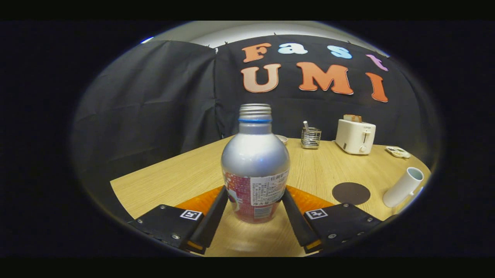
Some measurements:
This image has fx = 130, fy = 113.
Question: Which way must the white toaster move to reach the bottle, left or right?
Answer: left

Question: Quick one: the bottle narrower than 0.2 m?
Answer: yes

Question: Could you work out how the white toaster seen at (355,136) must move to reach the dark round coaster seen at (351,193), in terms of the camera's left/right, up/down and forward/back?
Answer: left by 0.199 m, then down by 0.156 m, then back by 0.187 m

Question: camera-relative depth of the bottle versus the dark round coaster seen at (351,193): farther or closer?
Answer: closer

